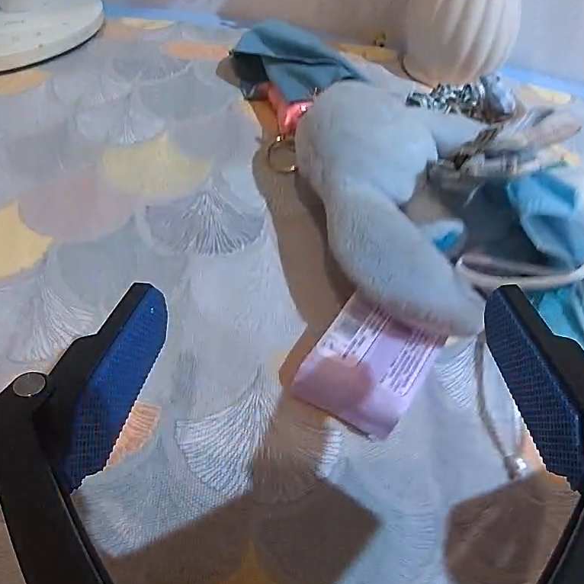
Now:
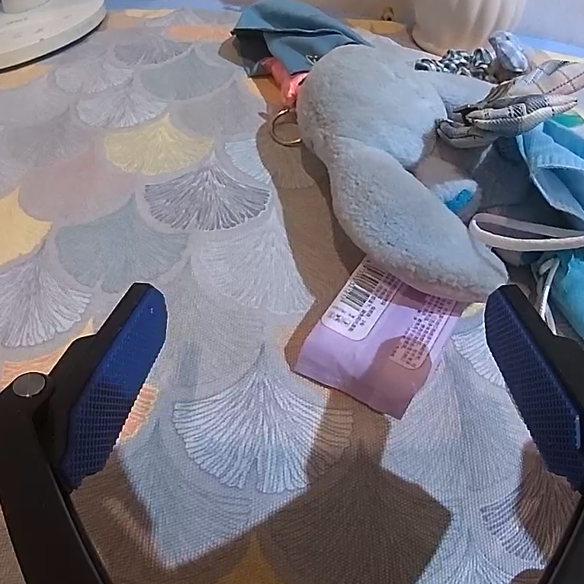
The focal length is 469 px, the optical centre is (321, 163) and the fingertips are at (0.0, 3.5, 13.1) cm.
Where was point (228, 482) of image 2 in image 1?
[227, 495]
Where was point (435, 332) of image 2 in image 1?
[420, 363]
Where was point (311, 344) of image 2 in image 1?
[305, 369]
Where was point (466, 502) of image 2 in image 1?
[442, 516]
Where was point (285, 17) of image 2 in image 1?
[284, 44]
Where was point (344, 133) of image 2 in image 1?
[342, 170]
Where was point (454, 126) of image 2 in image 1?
[446, 169]
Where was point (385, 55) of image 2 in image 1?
[382, 94]
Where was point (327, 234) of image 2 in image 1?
[319, 264]
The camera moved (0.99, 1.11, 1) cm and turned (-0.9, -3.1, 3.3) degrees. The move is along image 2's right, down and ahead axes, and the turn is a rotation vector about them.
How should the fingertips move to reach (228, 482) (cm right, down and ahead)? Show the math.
In image 1: (227, 495)
Lens distortion: large, but it mostly cancels out here
Without the rotation = (227, 495) rotated by (0.9, 3.1, -3.3) degrees = (273, 485)
Disparity in x = 273 - 228 = 45 px
Pixels from centre = 273 - 321 = -48 px
Depth = (focal length × move right - pixels from centre × move ahead) / disparity = (469 × 0.99 - (-48) × 1) / 45 = (464.31 - (-48)) / 45 = 512.31 / 45 = 11.4 cm
Right of the camera ≈ -2.8 cm
Down from the camera ≈ 9.5 cm
From the fingertips = (right, down, depth) - fingertips = (-2.8, 9.5, 11.4) - (0.0, 3.5, 13.1) = (-2.8, 6.0, -1.7) cm
Is that point where the fingertips would close? no
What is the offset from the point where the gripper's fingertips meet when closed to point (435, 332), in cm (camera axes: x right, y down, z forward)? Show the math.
In image 1: (420, 363)
Lens distortion: too large to triangulate
Estimated depth ≈ 13.9 cm
Right of the camera ≈ 3.6 cm
Down from the camera ≈ 5.4 cm
From the fingertips = (right, down, depth) - fingertips = (3.6, 5.4, 13.9) - (0.0, 3.5, 13.1) = (3.6, 1.9, 0.8) cm
Is that point where the fingertips would close? no
